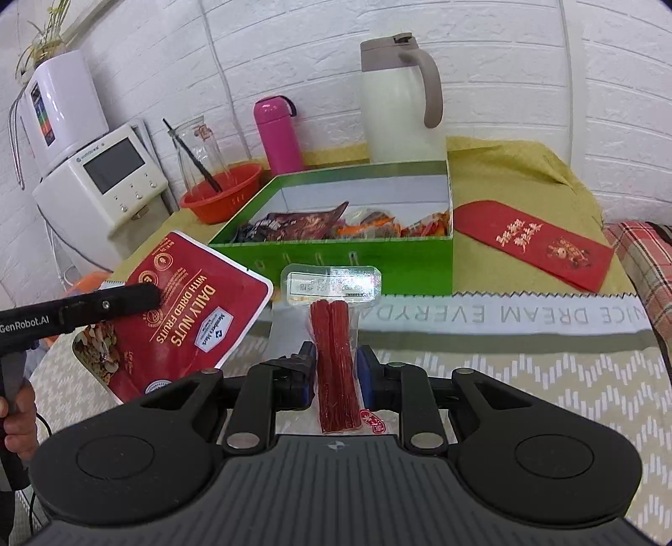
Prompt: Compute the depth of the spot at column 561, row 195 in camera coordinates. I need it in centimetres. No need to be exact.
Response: 39 cm

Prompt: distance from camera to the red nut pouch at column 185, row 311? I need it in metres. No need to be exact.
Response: 0.17 m

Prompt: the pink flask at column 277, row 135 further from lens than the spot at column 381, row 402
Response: yep

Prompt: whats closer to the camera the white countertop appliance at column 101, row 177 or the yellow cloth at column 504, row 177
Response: the yellow cloth

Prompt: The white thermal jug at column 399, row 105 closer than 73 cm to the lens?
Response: yep

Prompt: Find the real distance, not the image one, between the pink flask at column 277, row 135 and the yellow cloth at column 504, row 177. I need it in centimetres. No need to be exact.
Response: 40 cm

